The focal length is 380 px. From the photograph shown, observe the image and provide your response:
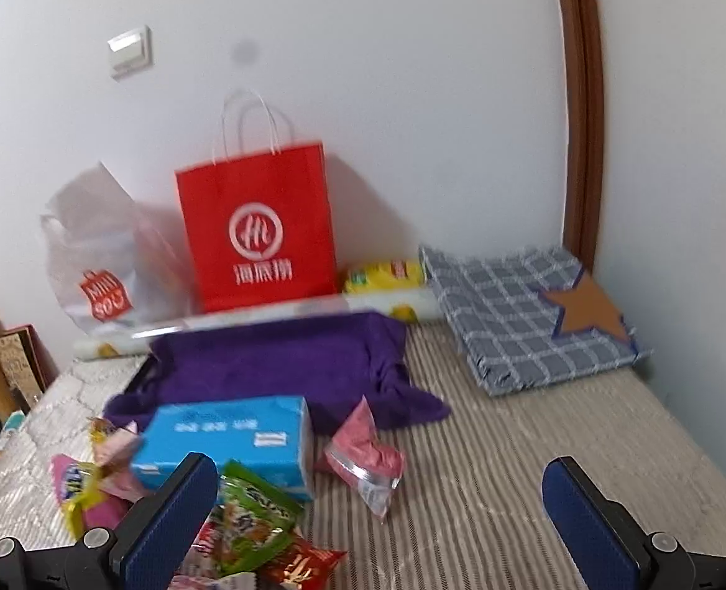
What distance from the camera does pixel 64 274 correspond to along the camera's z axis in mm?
507

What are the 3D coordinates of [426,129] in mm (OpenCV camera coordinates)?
(105, -288, 609)

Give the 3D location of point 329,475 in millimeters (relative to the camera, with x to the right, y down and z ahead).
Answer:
(-32, 159, 314)

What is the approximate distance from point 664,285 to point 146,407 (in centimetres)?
74.2

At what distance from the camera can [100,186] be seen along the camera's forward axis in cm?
48.4

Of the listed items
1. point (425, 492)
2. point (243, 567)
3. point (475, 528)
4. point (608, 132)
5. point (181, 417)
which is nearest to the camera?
point (243, 567)

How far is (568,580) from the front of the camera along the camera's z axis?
18.6 centimetres

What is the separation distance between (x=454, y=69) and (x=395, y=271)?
375 millimetres

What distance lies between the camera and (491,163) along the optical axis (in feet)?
2.093

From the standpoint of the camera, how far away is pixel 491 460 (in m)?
0.310

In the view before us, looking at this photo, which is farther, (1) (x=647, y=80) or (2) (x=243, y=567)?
(1) (x=647, y=80)

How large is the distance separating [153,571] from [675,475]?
1.339ft

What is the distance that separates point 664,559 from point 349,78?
26.40 inches

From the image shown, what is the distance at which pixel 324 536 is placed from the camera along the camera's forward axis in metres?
0.251

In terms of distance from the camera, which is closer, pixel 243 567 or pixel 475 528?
pixel 243 567

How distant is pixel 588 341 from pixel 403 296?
0.897 ft

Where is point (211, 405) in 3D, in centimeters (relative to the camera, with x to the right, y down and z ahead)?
(-14.3, 9.9, 32.8)

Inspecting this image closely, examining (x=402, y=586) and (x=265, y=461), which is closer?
(x=402, y=586)

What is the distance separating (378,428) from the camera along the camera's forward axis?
36.2 centimetres

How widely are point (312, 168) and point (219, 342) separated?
0.925 feet

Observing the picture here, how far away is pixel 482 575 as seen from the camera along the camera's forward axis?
20.6 cm

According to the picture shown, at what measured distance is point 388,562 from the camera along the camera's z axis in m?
0.227

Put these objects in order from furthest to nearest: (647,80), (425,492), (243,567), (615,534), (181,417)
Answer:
(647,80)
(181,417)
(425,492)
(243,567)
(615,534)
